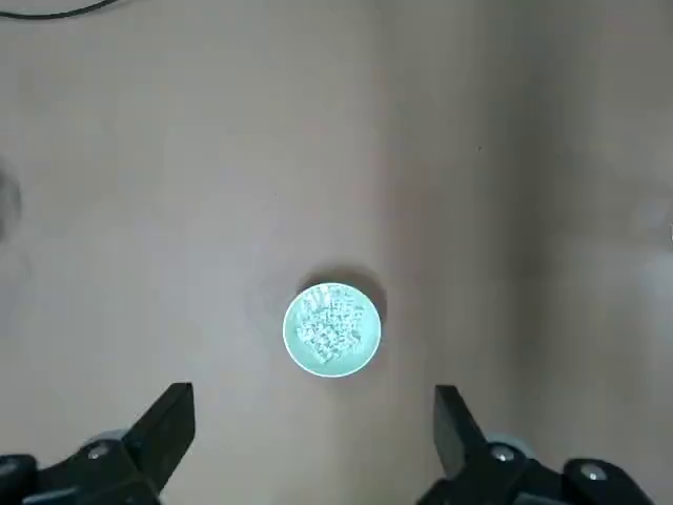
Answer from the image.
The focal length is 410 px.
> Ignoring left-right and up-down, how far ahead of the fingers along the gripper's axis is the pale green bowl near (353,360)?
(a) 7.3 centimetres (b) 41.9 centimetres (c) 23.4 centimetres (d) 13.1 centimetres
b
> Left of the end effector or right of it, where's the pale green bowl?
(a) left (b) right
b
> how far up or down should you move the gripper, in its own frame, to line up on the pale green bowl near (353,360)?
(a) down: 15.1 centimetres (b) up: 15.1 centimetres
a
